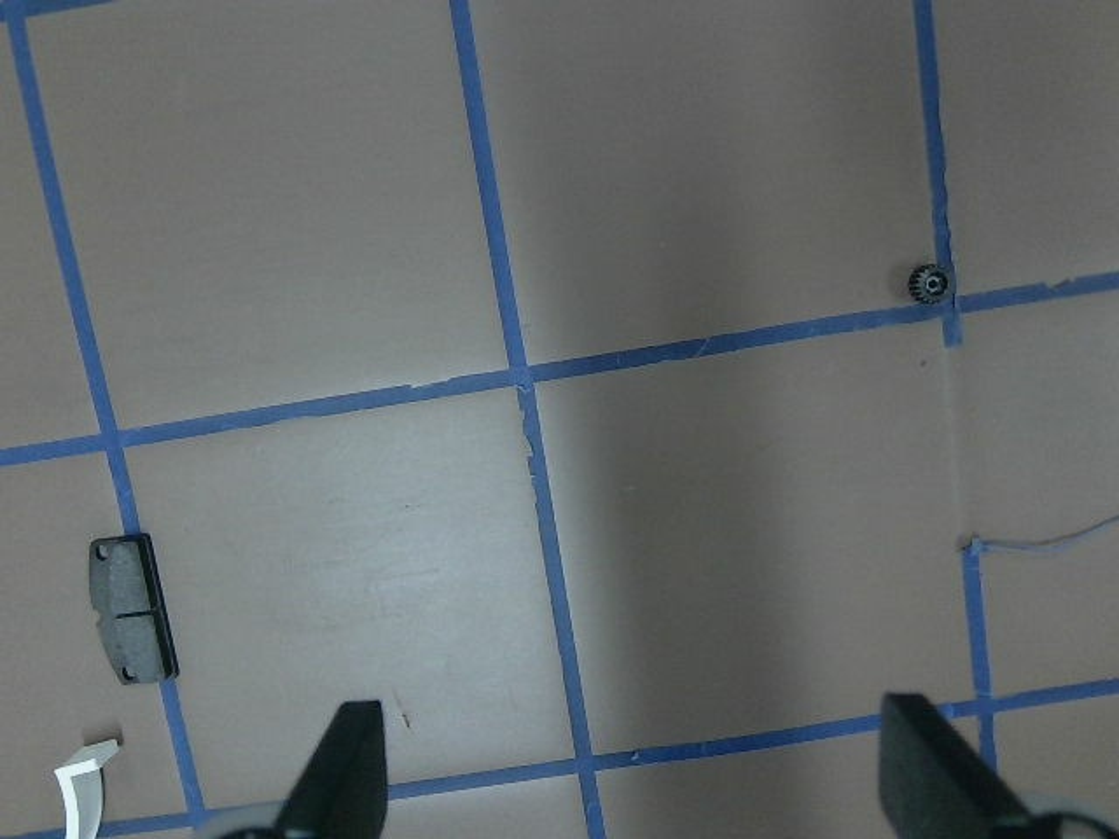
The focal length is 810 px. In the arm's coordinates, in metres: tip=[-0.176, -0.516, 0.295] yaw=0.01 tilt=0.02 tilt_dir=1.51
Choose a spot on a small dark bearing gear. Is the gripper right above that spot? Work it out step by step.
Small dark bearing gear: pixel (931, 284)
Going straight down, the gripper lands at: (589, 470)
Gap right in the picture ≈ 0.189 m
Gap up in the picture ≈ 0.101 m
Picture right, in the arm's axes = (cos(yaw), sin(yaw)) = (cos(0.01), sin(0.01)) = (1.000, 0.010)
Picture up, in the arm's axes = (-sin(yaw), cos(yaw)) = (-0.010, 1.000)
Move = gap right × picture right + gap up × picture up = 0.189 × (1.000, 0.010) + 0.101 × (-0.010, 1.000) = (0.188, 0.103) m
Goal = tip + move = (-0.176, -0.516) + (0.188, 0.103) = (0.012, -0.413) m
Distance to move = √(0.188² + 0.103²) = 0.214 m
Lined up (within 0.02 m)? 0.214 ≥ 0.02, so no
